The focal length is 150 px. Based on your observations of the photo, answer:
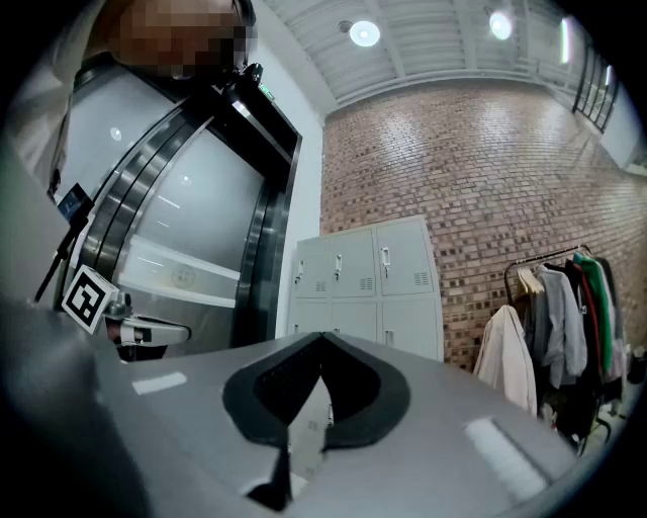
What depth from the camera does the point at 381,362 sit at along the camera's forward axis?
6.2 cm

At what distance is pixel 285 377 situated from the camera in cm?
6.5

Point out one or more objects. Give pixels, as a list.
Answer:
- brick wall [485, 182]

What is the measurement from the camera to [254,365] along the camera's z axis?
0.06m

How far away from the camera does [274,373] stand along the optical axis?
0.192 ft

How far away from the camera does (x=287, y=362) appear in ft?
0.22

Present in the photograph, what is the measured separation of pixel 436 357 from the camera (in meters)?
0.47
